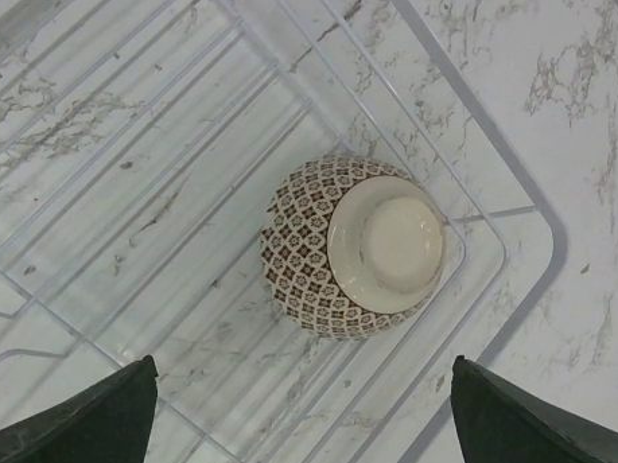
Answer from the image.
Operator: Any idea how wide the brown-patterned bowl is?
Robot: 10.2 cm
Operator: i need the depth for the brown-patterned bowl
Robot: 26.7 cm
